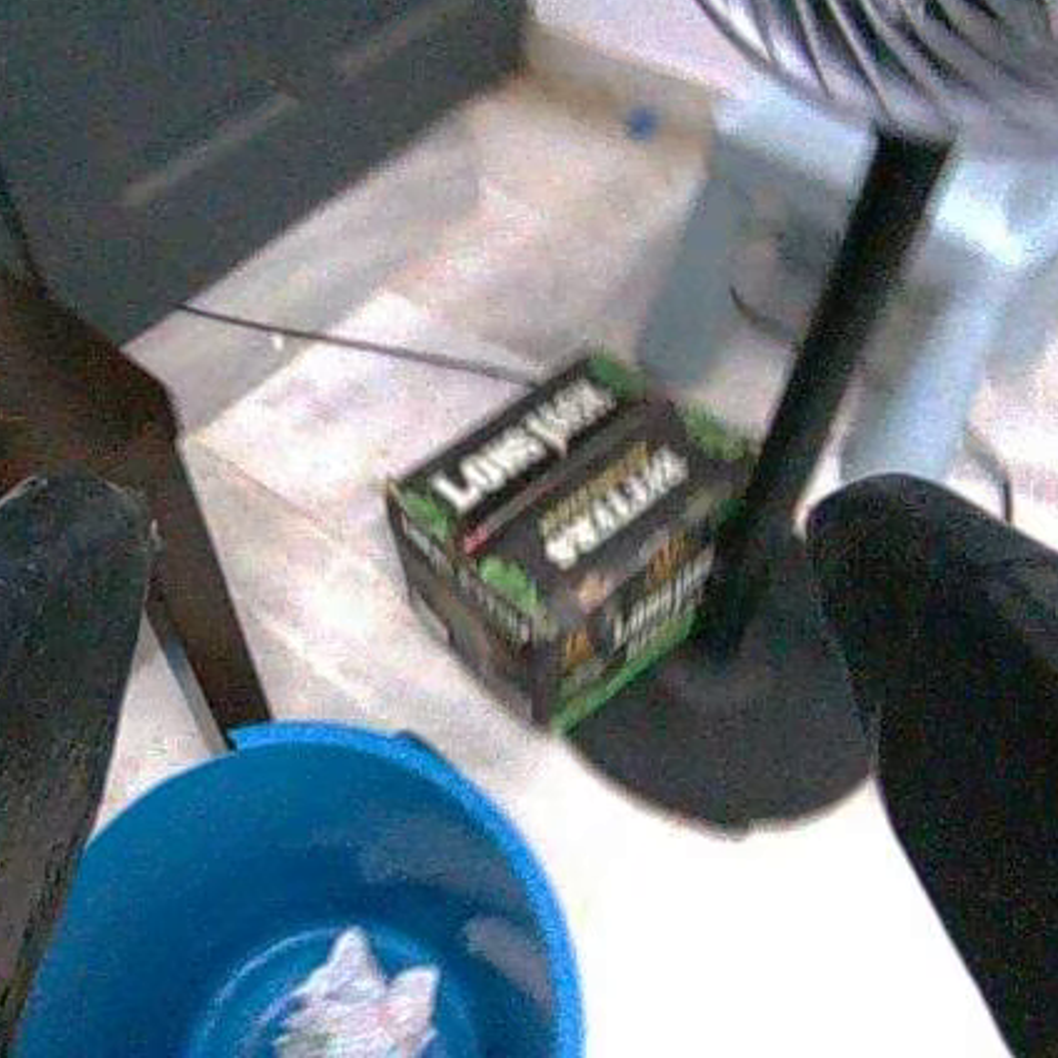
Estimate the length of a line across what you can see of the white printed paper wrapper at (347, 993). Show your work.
True size ≈ 9.4 cm
Edge pixels: (295, 993), (435, 993)
Size in pixels = 435 - 295 = 140 px
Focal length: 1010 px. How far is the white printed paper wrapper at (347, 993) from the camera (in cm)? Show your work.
Depth = focal length * true size / size in pixels = 1010 * 9.4 / 140 = 67.8 cm
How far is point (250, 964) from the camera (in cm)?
68.5
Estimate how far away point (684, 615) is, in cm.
79.3
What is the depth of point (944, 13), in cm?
31.8
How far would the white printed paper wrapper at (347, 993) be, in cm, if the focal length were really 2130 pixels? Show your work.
Depth = focal length * true size / size in pixels = 2130 * 9.4 / 140 = 143.0 cm
